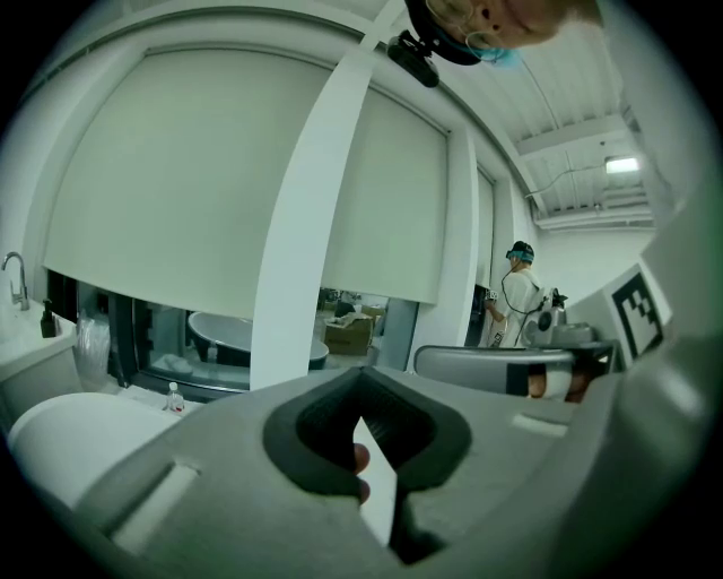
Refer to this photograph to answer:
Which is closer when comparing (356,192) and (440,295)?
(356,192)

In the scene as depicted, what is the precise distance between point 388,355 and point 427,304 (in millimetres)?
501

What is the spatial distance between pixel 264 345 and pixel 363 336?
8.205 feet

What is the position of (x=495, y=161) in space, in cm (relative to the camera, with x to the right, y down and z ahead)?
(131.4, -124.0, 119.1)

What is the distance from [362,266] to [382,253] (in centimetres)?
13.4

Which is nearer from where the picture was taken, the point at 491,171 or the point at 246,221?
the point at 246,221

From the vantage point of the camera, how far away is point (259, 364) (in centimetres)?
49.7

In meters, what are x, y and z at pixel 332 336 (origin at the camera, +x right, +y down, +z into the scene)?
(-0.476, 0.806, 2.665)

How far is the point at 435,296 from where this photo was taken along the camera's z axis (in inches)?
41.67

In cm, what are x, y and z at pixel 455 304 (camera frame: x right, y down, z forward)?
(57.1, 11.1, 96.0)

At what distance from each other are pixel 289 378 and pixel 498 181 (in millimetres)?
2470

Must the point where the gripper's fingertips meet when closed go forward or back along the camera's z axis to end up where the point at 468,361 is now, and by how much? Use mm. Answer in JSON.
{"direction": "back", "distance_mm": 23}

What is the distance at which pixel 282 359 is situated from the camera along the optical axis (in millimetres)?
533

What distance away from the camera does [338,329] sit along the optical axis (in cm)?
270.4

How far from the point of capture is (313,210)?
55.2cm

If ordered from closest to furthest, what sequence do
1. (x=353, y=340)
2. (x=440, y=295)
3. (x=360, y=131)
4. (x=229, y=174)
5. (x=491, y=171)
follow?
(x=229, y=174) < (x=360, y=131) < (x=440, y=295) < (x=491, y=171) < (x=353, y=340)

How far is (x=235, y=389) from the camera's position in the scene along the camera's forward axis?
73.3cm

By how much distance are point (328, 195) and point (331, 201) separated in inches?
1.13

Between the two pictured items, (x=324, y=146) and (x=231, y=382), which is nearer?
(x=324, y=146)

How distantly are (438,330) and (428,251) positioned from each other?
1.681 feet

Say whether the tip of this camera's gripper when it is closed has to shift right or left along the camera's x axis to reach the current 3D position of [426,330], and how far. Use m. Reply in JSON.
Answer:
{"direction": "right", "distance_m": 0.437}

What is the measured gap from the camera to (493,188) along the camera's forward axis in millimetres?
1460

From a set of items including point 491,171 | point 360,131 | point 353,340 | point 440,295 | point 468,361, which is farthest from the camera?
point 353,340

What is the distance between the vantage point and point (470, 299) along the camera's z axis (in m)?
0.937

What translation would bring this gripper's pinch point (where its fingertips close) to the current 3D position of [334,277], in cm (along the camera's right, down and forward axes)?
(-13.1, -9.4, 65.2)

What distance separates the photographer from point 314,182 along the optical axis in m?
0.545

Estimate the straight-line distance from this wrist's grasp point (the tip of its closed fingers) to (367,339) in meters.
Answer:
2.952
